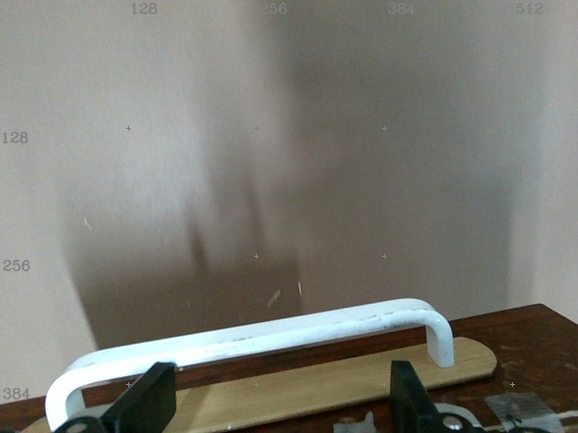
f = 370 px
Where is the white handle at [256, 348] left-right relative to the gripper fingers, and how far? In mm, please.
Left by 11 millimetres.

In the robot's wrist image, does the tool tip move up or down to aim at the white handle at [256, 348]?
Up.

